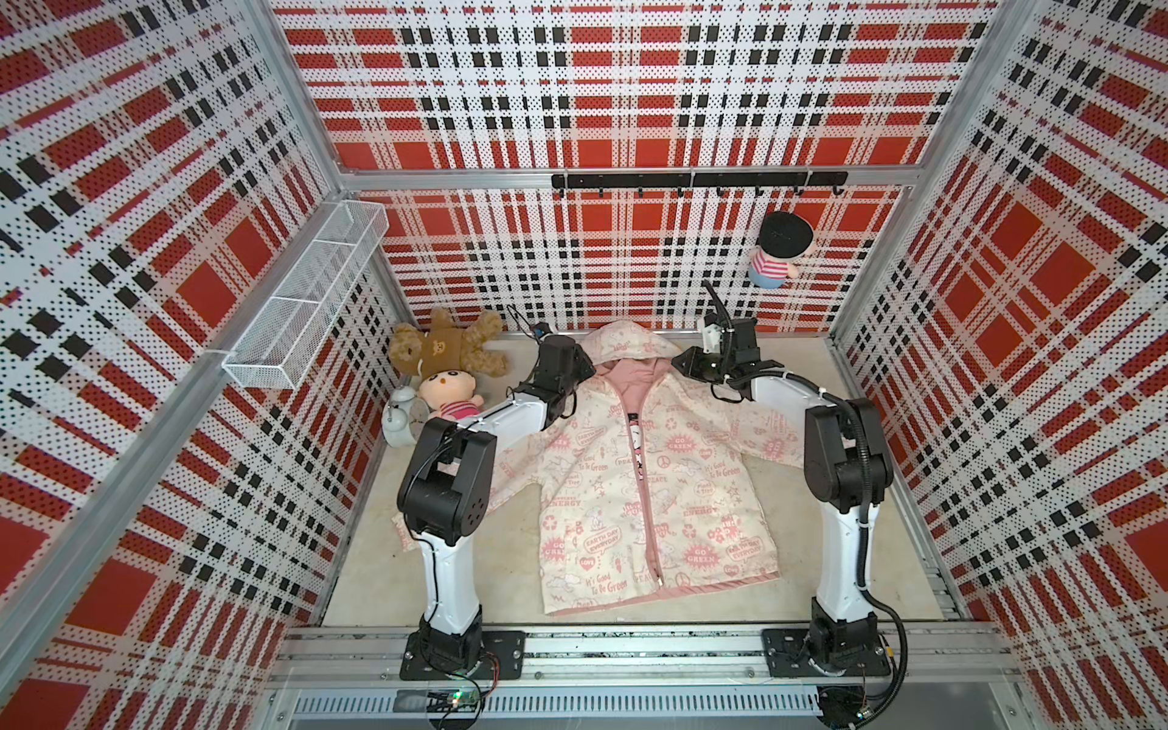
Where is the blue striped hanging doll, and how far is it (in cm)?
(783, 236), 94.0 cm
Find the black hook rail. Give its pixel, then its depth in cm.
(640, 182), 90.4 cm
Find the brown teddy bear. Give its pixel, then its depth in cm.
(444, 346), 109.1 cm
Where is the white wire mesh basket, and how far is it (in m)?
(277, 350), 0.695 m
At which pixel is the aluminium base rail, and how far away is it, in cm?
(361, 667), 74.0 cm
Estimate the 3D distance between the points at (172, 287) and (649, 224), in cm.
83.3
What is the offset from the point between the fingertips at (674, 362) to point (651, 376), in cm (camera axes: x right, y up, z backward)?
-4.4, -3.1, -10.0
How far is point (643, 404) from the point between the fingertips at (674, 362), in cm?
12.7
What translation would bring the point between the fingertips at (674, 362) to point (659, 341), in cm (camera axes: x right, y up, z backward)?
-1.7, 6.1, -15.5
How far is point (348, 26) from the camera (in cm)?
73.3
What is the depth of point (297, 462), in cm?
81.2
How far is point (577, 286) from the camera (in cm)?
117.9
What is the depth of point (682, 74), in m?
0.787
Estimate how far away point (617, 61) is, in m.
0.769
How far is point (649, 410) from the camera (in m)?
1.068
